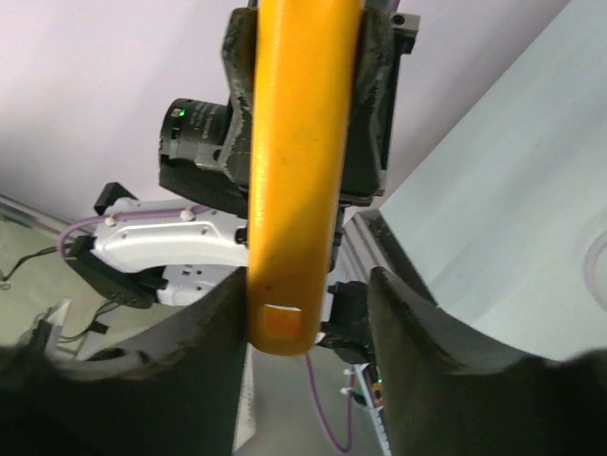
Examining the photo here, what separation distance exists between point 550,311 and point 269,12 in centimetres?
47.0

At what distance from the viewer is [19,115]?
2.080ft

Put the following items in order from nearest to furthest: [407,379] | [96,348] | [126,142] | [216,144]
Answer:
[407,379] → [216,144] → [126,142] → [96,348]

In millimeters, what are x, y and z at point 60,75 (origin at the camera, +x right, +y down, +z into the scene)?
(-353, -221, 610)

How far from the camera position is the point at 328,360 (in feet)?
2.273

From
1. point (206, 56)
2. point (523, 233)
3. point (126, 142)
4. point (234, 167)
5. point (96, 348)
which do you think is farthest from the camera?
point (96, 348)

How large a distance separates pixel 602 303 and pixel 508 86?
388 mm

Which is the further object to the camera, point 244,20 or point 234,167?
point 234,167

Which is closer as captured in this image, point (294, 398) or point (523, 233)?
point (523, 233)

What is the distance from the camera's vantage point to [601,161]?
47.5 centimetres

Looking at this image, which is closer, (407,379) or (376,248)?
(407,379)

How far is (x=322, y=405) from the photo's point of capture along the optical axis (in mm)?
655

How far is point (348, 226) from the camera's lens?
830mm

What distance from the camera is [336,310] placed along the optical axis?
0.497 m

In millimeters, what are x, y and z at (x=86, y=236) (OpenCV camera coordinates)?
(-209, 8, 407)

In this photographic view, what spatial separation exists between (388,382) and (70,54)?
0.669 meters

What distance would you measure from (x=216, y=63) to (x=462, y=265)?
46.1 centimetres

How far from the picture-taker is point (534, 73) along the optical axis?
0.622 metres

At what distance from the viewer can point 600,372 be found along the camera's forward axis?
0.032 metres

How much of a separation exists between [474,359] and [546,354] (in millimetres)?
436

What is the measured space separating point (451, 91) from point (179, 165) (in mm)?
593

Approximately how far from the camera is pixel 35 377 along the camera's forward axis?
40 millimetres

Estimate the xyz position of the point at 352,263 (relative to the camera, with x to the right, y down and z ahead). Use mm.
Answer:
(88, 64, 758)
